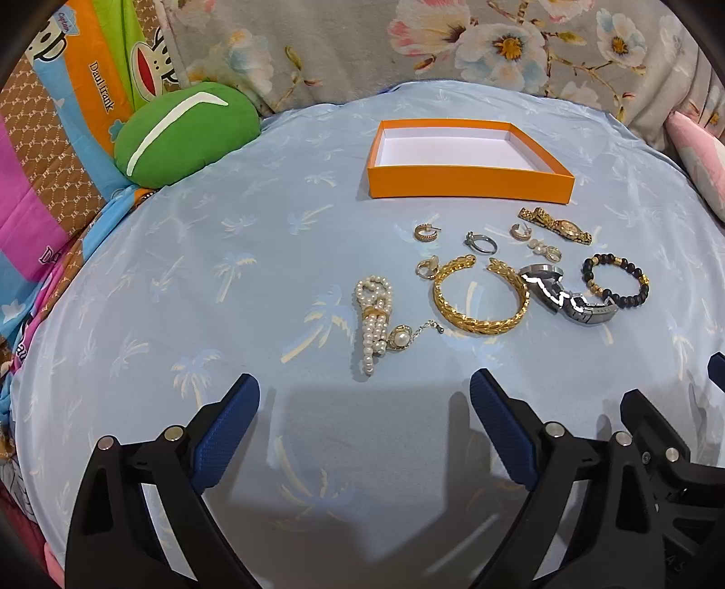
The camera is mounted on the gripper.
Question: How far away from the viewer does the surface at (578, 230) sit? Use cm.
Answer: 18.3 centimetres.

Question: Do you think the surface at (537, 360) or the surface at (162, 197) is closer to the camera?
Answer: The surface at (537, 360).

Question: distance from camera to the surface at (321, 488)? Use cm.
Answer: 10.0 centimetres.

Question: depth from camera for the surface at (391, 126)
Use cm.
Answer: 36.9 centimetres.

